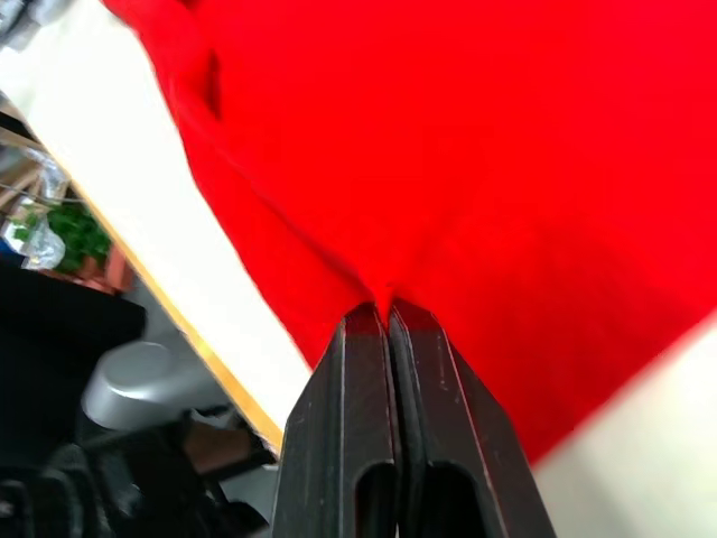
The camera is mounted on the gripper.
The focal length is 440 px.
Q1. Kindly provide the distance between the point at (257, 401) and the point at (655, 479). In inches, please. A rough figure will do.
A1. Somewhere around 4 in.

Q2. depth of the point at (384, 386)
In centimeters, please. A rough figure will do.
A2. 6 cm.

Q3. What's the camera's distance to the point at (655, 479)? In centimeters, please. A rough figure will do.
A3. 10 cm from the camera.

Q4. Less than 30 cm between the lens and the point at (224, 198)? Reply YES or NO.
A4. YES

